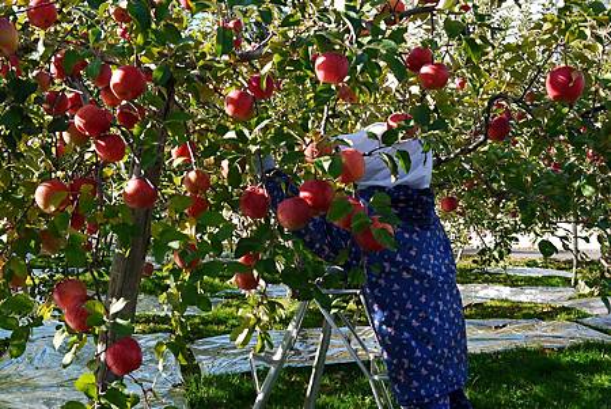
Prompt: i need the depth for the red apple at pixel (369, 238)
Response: 284.5 cm or so.

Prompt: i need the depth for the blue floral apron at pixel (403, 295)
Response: 383.6 cm or so.

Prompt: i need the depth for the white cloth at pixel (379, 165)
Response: 371.9 cm or so.

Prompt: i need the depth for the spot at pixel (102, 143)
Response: 274.1 cm or so.

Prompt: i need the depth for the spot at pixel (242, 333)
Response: 387.9 cm or so.

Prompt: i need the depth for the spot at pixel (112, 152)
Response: 274.6 cm or so.

